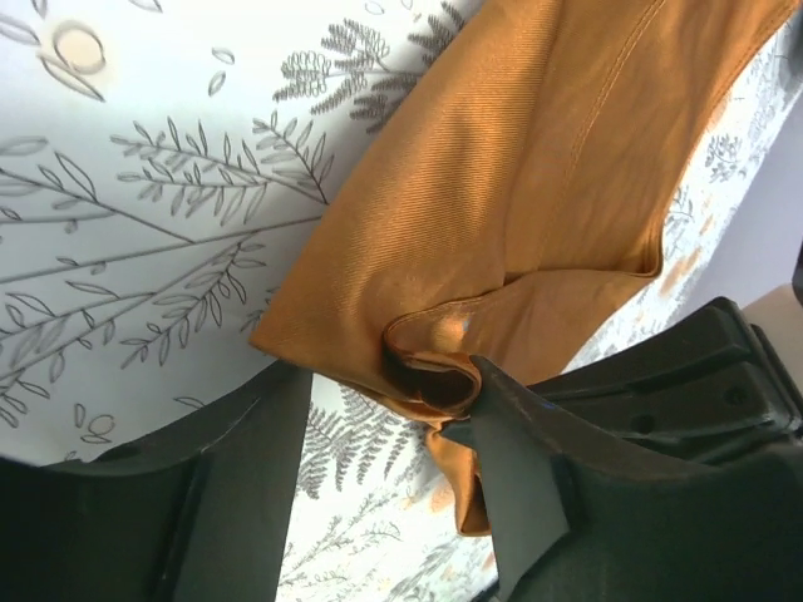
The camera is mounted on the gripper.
fingertips to the napkin located at <527, 163> along approach axis:
8 cm
the napkin located at <527, 163> horizontal side vs hand:
Right
